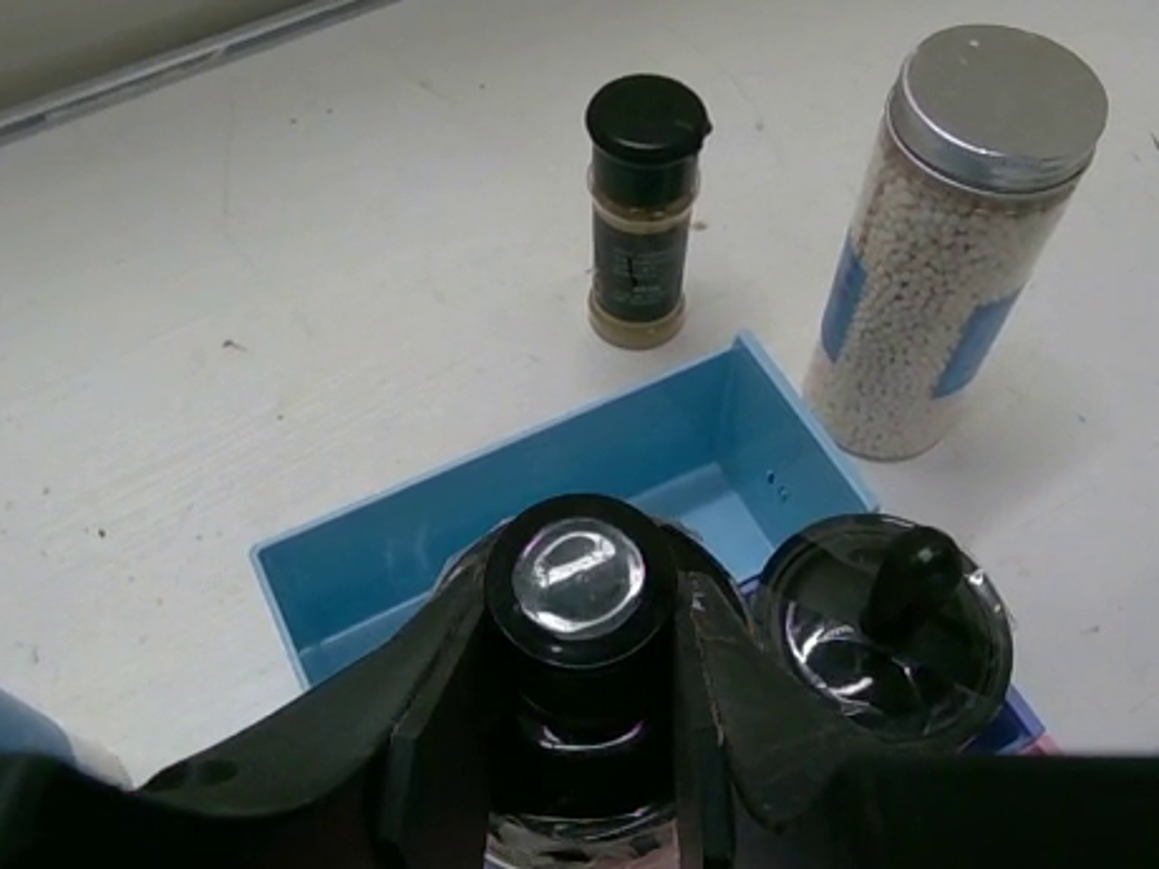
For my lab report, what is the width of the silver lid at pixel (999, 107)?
approx. 2.2 inches

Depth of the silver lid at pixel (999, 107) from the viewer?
approx. 10.5 inches

